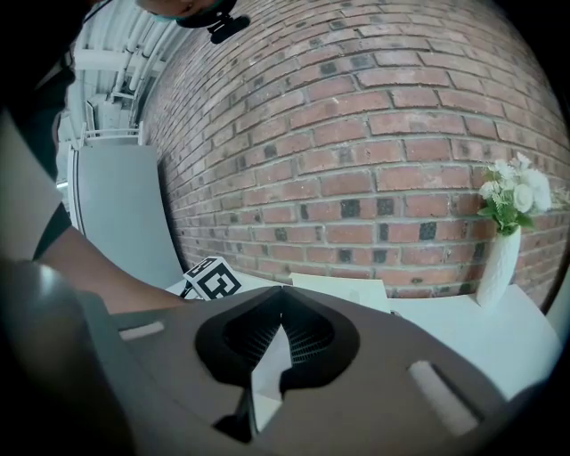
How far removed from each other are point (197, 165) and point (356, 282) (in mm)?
705

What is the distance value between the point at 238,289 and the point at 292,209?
0.23m

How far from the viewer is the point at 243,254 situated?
487 mm

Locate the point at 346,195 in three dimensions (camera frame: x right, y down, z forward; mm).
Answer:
(135, -63, 277)

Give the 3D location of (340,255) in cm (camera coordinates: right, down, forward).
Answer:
(13.9, 7.7, 31.8)

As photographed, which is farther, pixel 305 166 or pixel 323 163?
pixel 305 166

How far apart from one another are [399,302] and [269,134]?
0.55m

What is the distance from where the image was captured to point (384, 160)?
22.1 centimetres

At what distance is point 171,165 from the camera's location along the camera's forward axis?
2.026ft

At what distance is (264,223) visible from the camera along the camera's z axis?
399 mm

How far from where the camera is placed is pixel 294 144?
296 mm

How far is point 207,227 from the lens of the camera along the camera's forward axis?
56.3 centimetres

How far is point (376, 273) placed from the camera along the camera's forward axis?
286 mm

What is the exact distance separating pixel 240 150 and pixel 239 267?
0.44 metres

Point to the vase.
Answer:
(500,253)

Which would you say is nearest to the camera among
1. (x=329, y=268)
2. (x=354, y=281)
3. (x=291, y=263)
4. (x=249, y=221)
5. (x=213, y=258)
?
(x=213, y=258)

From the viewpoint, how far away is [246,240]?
1.505 ft

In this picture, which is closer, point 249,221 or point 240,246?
point 249,221
